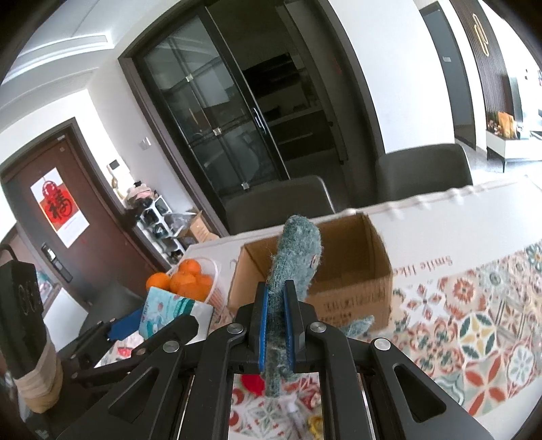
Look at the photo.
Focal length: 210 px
farther one between the cardboard box at x=352, y=274 and the point at x=135, y=192: The point at x=135, y=192.
3D distance between the cardboard box at x=352, y=274 and the green fuzzy cloth at x=298, y=250: 1 foot.
camera proximity the point at x=249, y=121 vs the green fuzzy cloth at x=298, y=250: The green fuzzy cloth at x=298, y=250.
the point at x=303, y=120 z-depth: 9 feet.
further back: the point at x=305, y=214 or the point at x=268, y=104: The point at x=268, y=104.
closer to camera (the point at x=396, y=296 vs the point at x=158, y=241): The point at x=396, y=296.
Euclidean distance the point at x=135, y=192 to the point at x=305, y=214: 6 feet.
true distance the point at x=396, y=296 to the point at x=249, y=121: 5 feet.
